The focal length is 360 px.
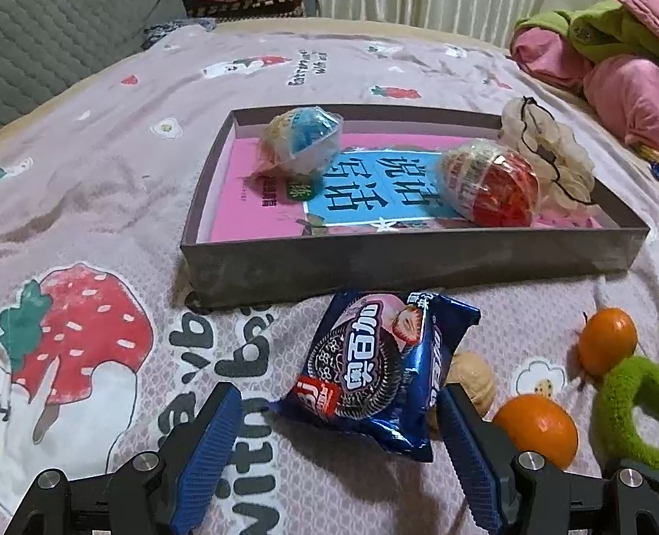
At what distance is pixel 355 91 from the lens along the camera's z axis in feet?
1.522

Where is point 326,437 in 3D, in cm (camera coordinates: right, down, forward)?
(-0.2, 6.5, 12.8)

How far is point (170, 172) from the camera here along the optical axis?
0.919 ft

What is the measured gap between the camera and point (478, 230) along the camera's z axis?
16.6 cm

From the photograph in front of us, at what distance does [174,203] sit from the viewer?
0.821 ft

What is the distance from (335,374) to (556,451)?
0.088 m

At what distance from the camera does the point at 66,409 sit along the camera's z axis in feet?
0.395

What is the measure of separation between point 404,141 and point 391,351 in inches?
10.63

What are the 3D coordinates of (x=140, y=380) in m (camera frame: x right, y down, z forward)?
(-0.083, 0.047, 0.136)

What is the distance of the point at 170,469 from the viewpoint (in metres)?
0.069

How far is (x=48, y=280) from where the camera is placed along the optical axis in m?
0.171

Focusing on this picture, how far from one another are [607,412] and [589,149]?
1.459 ft

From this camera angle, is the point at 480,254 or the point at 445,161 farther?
the point at 445,161

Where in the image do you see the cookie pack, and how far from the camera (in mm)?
[377, 364], 118 mm

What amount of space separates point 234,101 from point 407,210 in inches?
11.99

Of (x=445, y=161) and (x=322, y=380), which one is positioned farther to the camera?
(x=445, y=161)

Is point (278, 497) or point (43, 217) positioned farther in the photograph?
point (43, 217)

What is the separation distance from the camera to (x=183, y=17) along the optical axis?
1375mm
